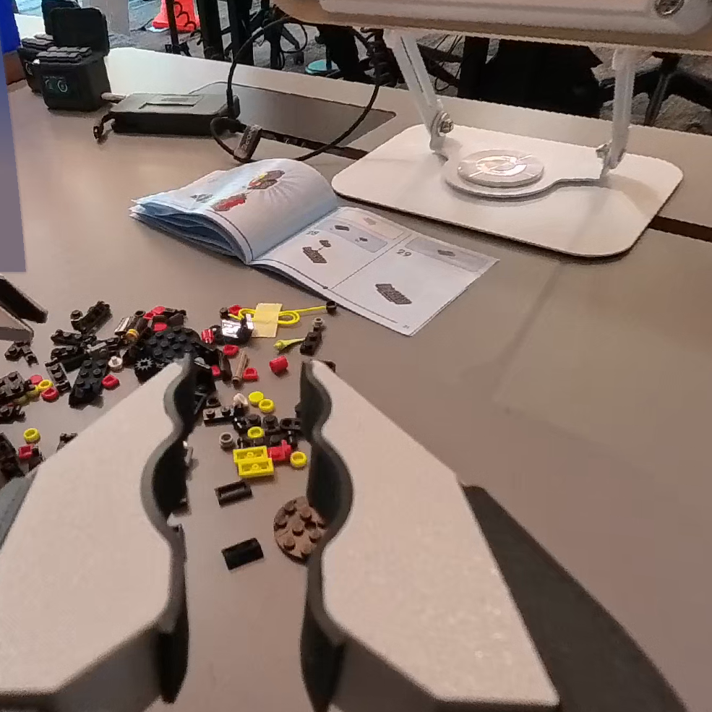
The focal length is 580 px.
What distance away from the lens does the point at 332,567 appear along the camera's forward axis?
7.7 centimetres

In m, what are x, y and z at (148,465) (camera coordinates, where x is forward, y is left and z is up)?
(0.090, 0.035, -0.018)

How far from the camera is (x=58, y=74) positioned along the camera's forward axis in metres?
0.643

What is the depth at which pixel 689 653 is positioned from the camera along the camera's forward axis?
0.705 feet

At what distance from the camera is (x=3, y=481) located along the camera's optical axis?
0.254m

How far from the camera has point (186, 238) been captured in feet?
1.437

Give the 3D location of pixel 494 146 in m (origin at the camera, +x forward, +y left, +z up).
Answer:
(0.546, -0.107, 0.172)

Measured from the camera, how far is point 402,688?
64mm

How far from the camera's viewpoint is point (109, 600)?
6.6 cm

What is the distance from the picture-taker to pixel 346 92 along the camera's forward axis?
2.251 feet

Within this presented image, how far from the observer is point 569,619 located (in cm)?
7.5

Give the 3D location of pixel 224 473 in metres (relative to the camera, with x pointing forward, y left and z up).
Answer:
(0.265, 0.065, -0.057)
